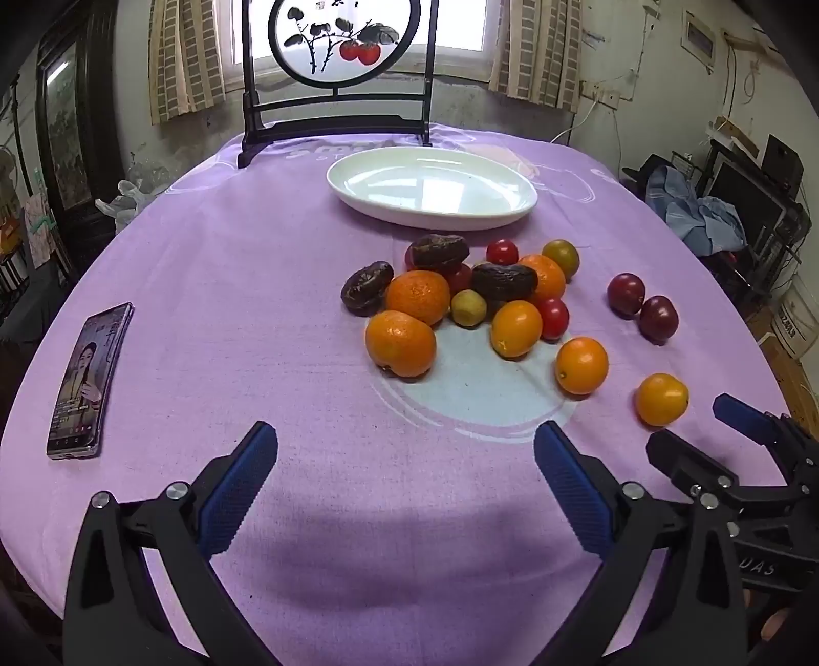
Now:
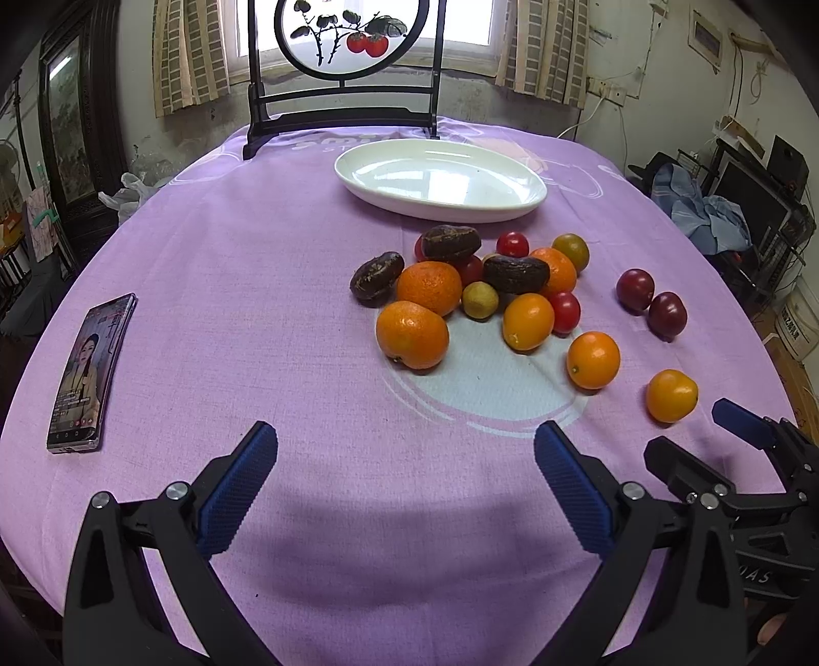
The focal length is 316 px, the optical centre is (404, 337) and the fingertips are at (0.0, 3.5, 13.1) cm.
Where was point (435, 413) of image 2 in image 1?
[423, 419]
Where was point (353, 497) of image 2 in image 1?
[343, 501]
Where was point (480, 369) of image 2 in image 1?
[467, 376]
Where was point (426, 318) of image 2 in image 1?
[413, 327]
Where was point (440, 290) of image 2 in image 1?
[428, 299]
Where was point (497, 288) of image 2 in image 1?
[485, 296]
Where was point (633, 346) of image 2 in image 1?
[622, 350]
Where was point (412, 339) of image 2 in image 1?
[399, 348]
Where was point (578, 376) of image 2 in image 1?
[566, 382]
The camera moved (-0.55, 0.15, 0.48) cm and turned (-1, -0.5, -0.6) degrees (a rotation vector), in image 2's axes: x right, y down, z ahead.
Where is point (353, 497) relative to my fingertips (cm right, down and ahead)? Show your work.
Same point in image 1: (343, 501)
Lens distortion: too large to triangulate
Depth ≈ 14.1 cm
Right of the camera ≈ -2.5 cm
Down from the camera ≈ 7.9 cm
Offset = (right, down, depth) − fingertips = (-2.5, 7.9, 14.1) − (0.0, 3.5, 13.1) = (-2.5, 4.4, 1.0) cm
If I closed now, would that point be between the fingertips? no
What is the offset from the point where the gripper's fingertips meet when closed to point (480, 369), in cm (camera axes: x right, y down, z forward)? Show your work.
Same point in image 1: (467, 376)
Lens distortion: small
Corrected for the turn = (467, 376) rotated by (1, 0.5, 0.6) degrees = (469, 371)
Parallax in x = 469 − 480 = -11 px
Pixels from centre = 469 − 404 = 65 px
Depth = (focal length × move right − pixels from centre × move ahead) / parallax = (316 × (-0.55) − 65 × 0.48) / (-11) = (-173.8 − 31.2) / (-11) = -205 / (-11) = 18.6 cm
Right of the camera = (x − centre x) × depth / focal length = (480 − 404) × 18.6 / 316 = 4.5 cm
Down from the camera = (y − centre y) × depth / focal length = (369 − 337) × 18.6 / 316 = 1.9 cm
Offset = (right, down, depth) − fingertips = (4.5, 1.9, 18.6) − (0.0, 3.5, 13.1) = (4.5, -1.6, 5.5) cm
If I closed now, would that point be between the fingertips? no
